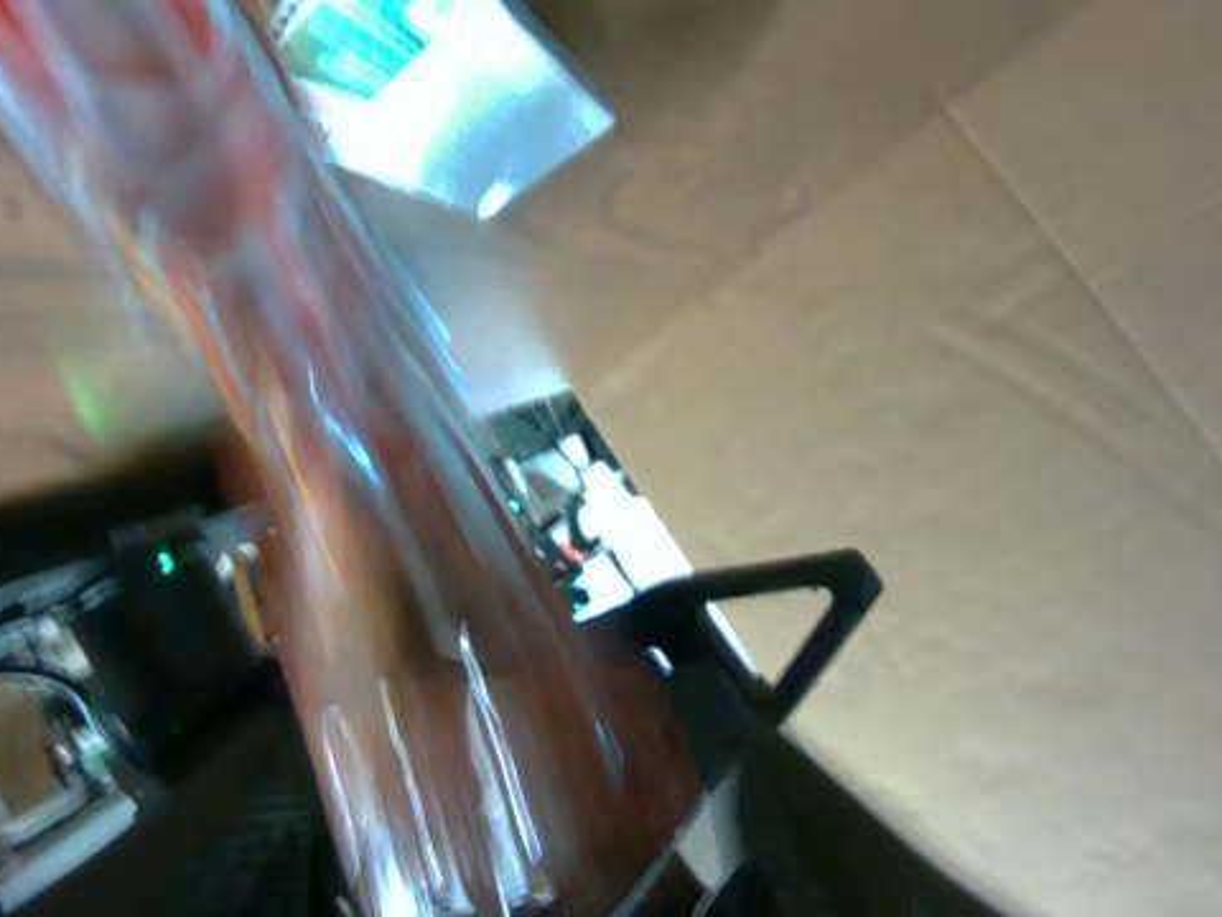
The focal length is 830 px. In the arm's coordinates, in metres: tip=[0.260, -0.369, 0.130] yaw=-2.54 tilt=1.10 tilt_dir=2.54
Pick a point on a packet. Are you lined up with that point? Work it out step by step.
Packet: at (436, 103)
Where the gripper would land if lowered straight down: above the picture
Error right in the picture: about 0.055 m
Error up in the picture: about -0.072 m
Picture right, in the arm's axes = (cos(yaw), sin(yaw)) = (cos(-2.54), sin(-2.54)) = (-0.824, -0.566)
Picture up, in the arm's axes = (-sin(yaw), cos(yaw)) = (0.566, -0.824)
Move = error right * picture right + error up * picture up = 0.055 * (-0.824, -0.566) + (-0.072) * (0.566, -0.824) = (-0.086, 0.028) m
Target = tip + move = (0.260, -0.369) + (-0.086, 0.028) = (0.174, -0.341) m
Length of the move = sqrt((-0.086)^2 + 0.028^2) = 0.090 m
Lined up (within 0.02 m)? 0.090 >= 0.02, so no
